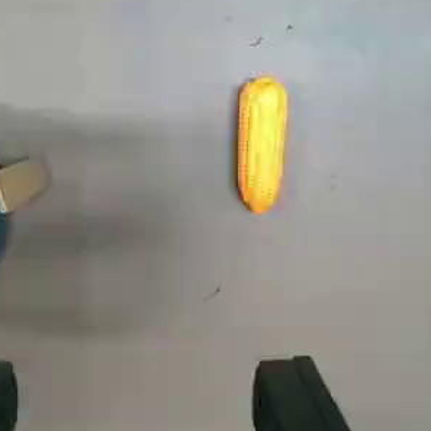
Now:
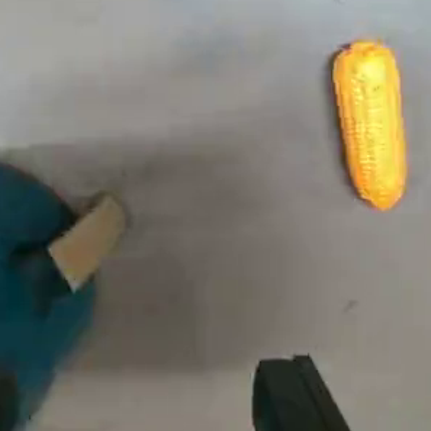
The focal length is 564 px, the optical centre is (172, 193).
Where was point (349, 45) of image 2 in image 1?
[255, 79]
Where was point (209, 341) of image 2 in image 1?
[94, 306]
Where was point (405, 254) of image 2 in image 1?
[267, 256]
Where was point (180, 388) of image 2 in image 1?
[58, 345]
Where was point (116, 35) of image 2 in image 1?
[75, 27]
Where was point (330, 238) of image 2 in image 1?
[211, 232]
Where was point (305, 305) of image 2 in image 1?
[181, 286]
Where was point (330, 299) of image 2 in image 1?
[202, 284]
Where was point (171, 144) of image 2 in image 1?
[100, 127]
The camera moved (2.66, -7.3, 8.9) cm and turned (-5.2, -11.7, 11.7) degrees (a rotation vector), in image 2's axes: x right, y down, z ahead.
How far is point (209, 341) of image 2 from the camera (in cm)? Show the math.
Match in image 1: (94, 306)
Lens distortion: small
Without the rotation = (94, 306) rotated by (5.2, 11.7, -11.7) degrees = (228, 255)
Shift in y = 255 - 341 = -86 px
Pixels from centre = 255 - 193 = 62 px
Depth = (focal length * move down - pixels from centre * move ahead) / shift = (564 * (-7.3) - 62 * 8.9) / (-86) = (-4117.2 - 551.8) / (-86) = -4669 / (-86) = 54.3 cm
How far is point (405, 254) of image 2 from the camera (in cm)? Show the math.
Match in image 1: (267, 256)
Lens distortion: small
Without the rotation = (267, 256) rotated by (5.2, 11.7, -11.7) degrees = (396, 173)
Shift in y = 173 - 254 = -81 px
Pixels from centre = 173 - 193 = -20 px
Depth = (focal length * move down - pixels from centre * move ahead) / shift = (564 * (-7.3) - (-20) * 8.9) / (-81) = (-4117.2 - (-178)) / (-81) = -3939.2 / (-81) = 48.6 cm
